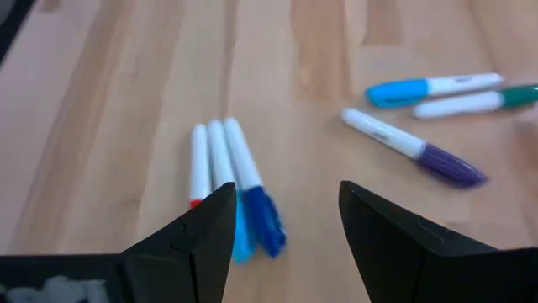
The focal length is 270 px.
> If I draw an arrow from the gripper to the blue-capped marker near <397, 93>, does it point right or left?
Right.
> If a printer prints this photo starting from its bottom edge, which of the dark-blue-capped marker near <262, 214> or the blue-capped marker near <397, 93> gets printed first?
The dark-blue-capped marker.
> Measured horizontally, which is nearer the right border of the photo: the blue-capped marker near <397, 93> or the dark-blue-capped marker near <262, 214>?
The blue-capped marker.
